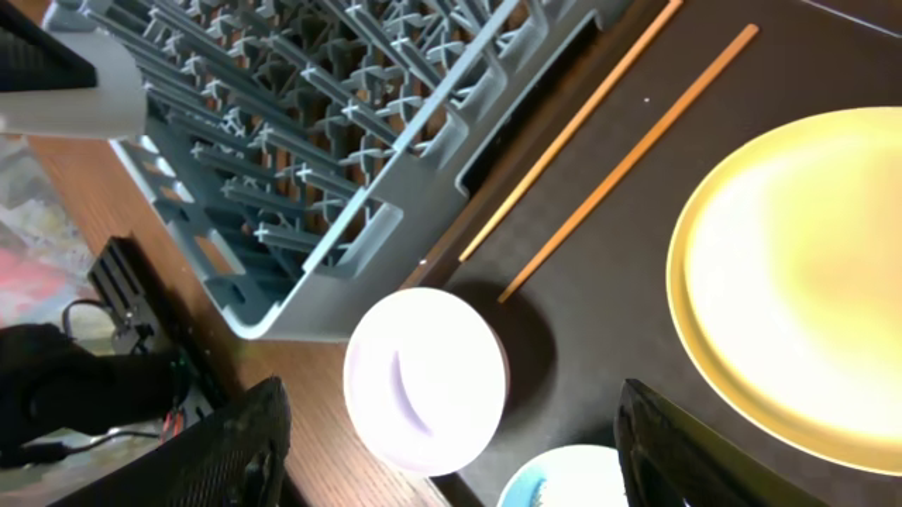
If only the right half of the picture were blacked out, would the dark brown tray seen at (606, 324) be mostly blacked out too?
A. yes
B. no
A
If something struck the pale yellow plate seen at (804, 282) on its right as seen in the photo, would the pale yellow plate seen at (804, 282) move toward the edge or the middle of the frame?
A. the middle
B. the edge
A
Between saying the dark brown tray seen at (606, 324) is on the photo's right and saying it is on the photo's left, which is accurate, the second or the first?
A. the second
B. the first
B
